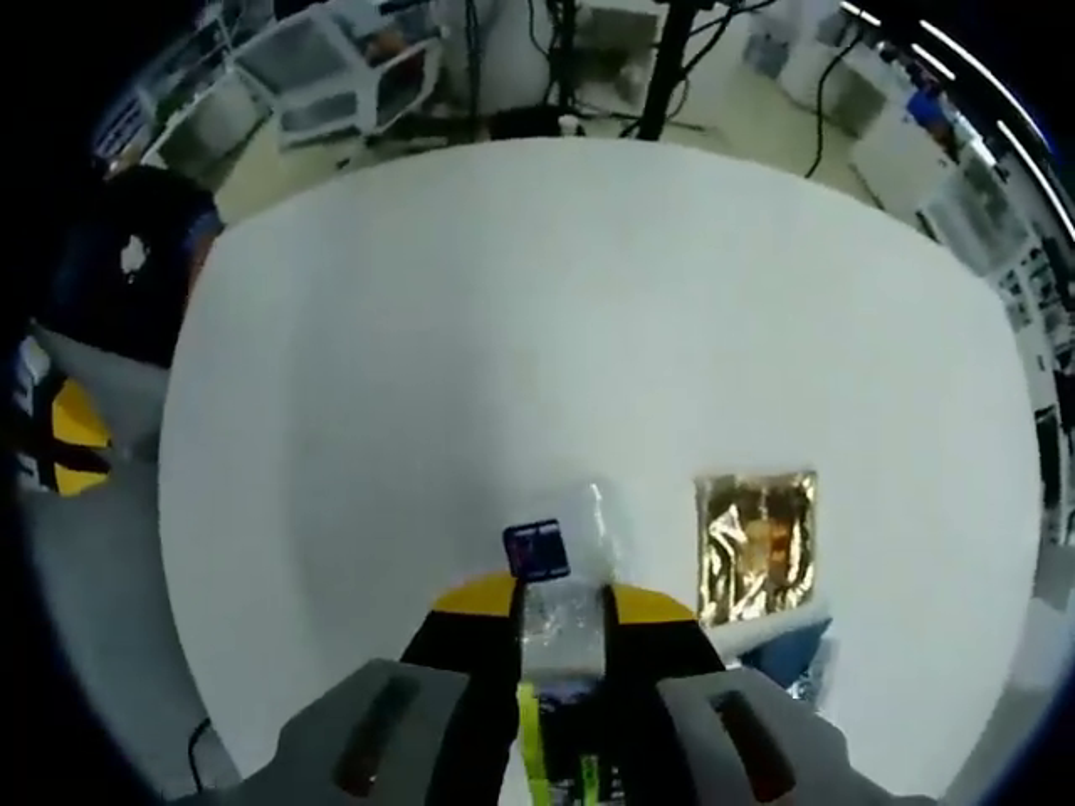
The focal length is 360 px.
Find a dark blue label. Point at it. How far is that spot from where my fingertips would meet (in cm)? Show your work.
Where the fingertips would meet: at (589, 564), depth ≈ 12.8 cm
Dark blue label: at (538, 548), depth ≈ 11.9 cm
Forward = object depth - fingertip depth = 11.9 - 12.8 = -0.9 cm
Right of the fingertips ≈ -1.9 cm
Down from the fingertips ≈ -1.0 cm
Distance = √(forward² + right² + down²) = √((-0.9)² + (-1.9)² + (-1.0)²) = 2.3 cm
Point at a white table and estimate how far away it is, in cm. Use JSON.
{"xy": [504, 336], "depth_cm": 14.2}
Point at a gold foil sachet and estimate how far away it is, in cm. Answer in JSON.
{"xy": [756, 541], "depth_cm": 12.7}
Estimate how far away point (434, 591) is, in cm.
11.9
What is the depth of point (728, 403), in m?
0.140
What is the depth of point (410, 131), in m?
1.036
